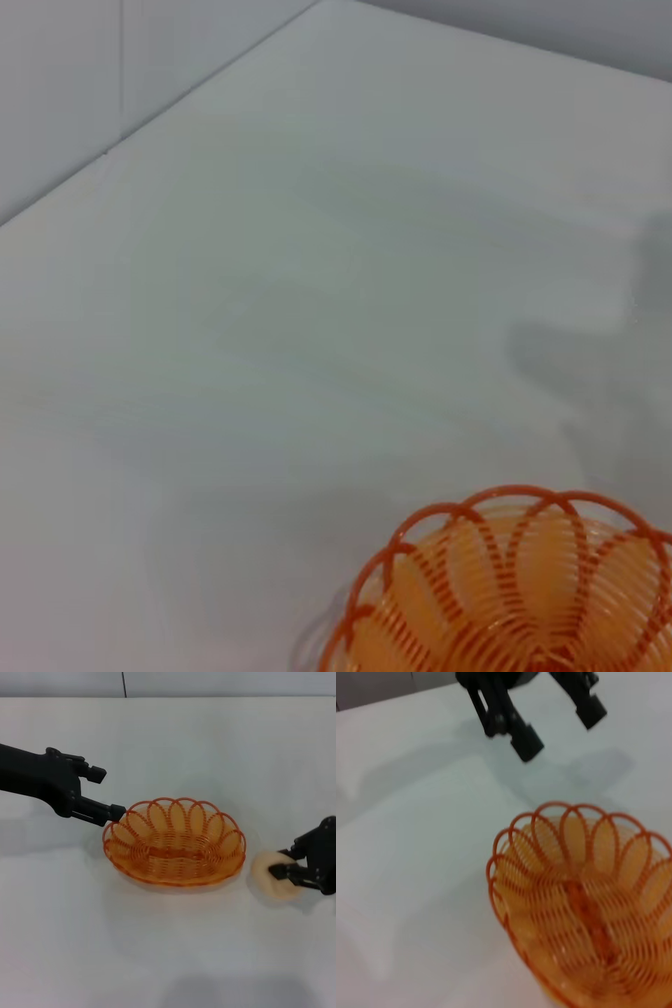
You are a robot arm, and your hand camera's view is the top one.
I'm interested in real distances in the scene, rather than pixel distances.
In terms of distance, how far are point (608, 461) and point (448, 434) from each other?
74 millimetres

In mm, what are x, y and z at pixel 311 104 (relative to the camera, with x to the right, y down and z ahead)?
(-19, -174, 686)

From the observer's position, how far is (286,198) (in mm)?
576

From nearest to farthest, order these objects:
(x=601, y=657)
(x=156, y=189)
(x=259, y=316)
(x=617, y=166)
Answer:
(x=601, y=657) < (x=259, y=316) < (x=156, y=189) < (x=617, y=166)

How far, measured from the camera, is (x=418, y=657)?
0.314 m

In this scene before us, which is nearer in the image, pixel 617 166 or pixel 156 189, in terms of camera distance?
pixel 156 189

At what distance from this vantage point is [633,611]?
0.332m

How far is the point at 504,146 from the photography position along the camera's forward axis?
680mm

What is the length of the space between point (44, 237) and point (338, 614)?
0.276 meters

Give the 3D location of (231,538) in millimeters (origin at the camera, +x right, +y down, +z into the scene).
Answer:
(-42, 82, 366)

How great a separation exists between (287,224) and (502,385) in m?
0.170

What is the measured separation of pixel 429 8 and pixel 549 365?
19.89 inches

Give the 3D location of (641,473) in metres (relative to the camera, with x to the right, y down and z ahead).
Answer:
(0.140, 0.063, 0.436)

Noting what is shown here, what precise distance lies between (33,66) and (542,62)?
48.9 centimetres

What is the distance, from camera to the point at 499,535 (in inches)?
13.19

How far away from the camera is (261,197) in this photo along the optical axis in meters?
0.573

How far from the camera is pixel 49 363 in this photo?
426 mm

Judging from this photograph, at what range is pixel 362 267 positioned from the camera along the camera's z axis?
0.530 metres

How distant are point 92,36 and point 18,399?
0.769ft

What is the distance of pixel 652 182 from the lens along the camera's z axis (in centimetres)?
66.9

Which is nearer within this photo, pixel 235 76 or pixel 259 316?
pixel 259 316

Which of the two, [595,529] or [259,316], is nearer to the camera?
[595,529]

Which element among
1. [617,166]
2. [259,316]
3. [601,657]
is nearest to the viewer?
[601,657]
